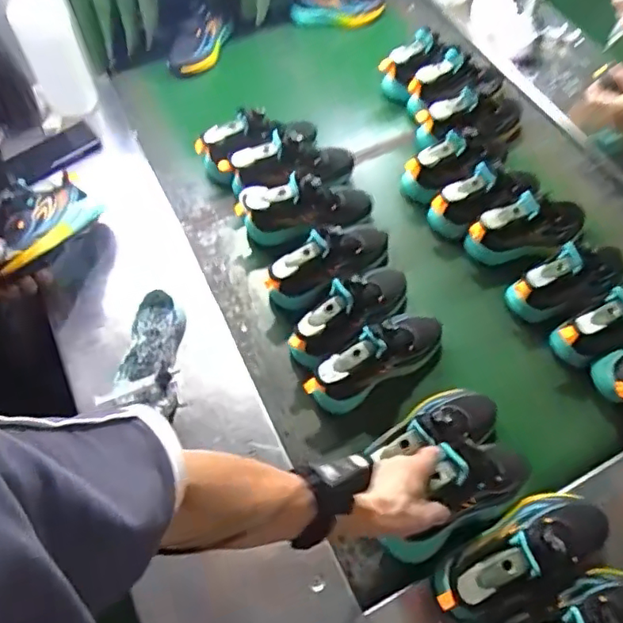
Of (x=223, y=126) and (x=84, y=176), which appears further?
(x=84, y=176)

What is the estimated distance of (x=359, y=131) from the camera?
3.673ft

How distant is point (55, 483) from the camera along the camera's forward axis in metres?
0.257

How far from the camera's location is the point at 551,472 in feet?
2.857

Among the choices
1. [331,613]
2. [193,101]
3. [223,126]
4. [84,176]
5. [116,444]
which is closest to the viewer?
[116,444]

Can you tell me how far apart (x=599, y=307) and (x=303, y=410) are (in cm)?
46.0

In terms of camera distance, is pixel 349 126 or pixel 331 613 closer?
pixel 331 613

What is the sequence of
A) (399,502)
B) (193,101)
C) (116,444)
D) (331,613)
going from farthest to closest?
(193,101) → (331,613) → (399,502) → (116,444)

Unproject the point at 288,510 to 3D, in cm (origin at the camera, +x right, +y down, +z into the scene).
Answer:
(-1.9, 16.4, 48.4)

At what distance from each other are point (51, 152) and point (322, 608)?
88.1cm

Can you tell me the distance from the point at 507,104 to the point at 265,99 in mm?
549

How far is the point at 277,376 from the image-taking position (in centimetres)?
84.3

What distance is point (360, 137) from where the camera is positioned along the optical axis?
1118 mm

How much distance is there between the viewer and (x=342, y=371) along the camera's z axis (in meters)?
0.779

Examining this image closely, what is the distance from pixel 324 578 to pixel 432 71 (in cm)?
86.8

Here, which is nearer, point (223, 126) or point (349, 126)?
point (223, 126)

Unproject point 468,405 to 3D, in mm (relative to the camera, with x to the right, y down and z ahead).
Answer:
(220, 130, 799)

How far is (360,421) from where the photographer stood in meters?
0.857

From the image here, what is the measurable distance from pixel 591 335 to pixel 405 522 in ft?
1.460

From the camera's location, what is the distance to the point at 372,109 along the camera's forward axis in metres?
1.109

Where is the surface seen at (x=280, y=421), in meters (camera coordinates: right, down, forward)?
(-0.046, 0.160, 0.845)

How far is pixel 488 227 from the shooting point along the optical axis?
890mm

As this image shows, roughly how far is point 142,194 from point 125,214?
0.053 metres
